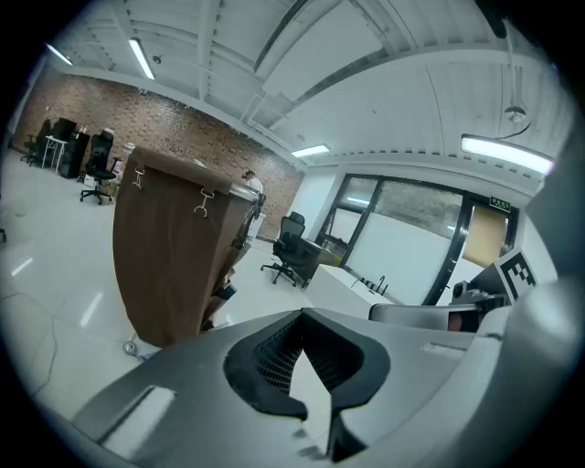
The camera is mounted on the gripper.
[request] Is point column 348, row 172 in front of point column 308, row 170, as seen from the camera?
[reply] Yep
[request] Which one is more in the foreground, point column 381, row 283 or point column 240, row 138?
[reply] point column 381, row 283
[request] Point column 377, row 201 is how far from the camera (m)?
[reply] 2.50
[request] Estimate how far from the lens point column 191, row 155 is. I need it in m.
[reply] 2.47
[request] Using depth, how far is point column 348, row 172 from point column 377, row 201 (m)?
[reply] 1.03
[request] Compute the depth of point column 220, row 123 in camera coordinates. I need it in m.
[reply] 2.53
